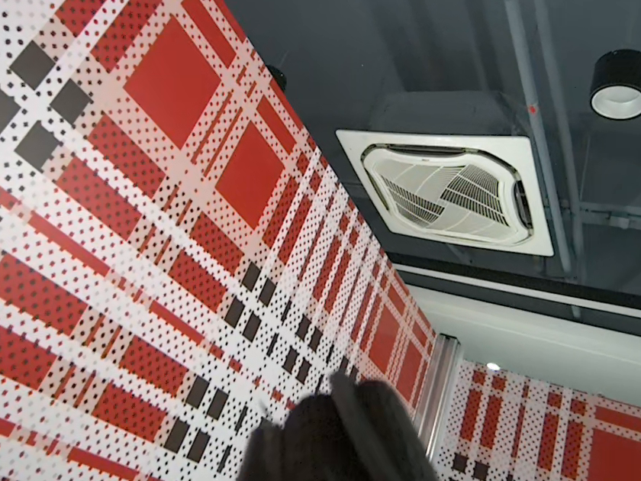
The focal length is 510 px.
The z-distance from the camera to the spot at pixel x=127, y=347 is 37.8 cm.
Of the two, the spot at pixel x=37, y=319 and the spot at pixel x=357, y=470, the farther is the spot at pixel x=37, y=319.
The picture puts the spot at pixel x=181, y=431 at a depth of 43.8 cm.
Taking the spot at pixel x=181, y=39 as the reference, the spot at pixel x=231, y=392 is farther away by 11.3 cm.
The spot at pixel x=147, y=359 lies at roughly 39.5 cm from the camera.
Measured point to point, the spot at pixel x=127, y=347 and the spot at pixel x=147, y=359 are 2.2 cm apart.
